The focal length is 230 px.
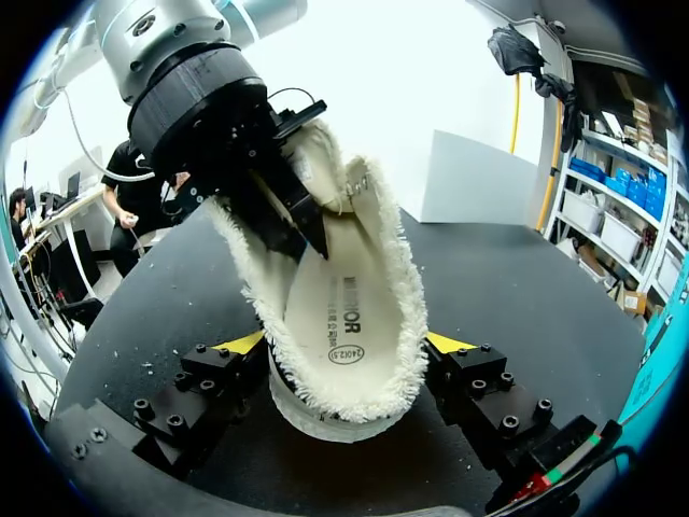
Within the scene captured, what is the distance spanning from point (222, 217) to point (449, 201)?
317 mm

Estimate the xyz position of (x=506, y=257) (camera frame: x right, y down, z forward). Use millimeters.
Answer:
(219, 4, 251)

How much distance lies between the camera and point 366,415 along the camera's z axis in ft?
0.22

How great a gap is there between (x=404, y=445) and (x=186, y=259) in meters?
0.25

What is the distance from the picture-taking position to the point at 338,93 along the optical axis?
1164 millimetres

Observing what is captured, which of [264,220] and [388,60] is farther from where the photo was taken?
[388,60]

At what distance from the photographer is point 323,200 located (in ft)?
0.54

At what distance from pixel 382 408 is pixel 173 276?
0.21 meters

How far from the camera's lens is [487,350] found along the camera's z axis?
72 millimetres

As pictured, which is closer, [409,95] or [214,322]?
[214,322]

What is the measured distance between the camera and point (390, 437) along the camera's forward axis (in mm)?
83

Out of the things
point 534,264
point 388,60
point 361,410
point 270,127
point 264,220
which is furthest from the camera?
point 388,60

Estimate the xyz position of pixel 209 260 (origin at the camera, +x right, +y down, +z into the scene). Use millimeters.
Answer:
(-139, 5, 206)

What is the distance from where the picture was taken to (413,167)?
1.065 ft

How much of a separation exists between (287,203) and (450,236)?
234 millimetres

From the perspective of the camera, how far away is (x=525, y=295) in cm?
18.1

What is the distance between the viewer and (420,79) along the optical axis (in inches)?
43.60
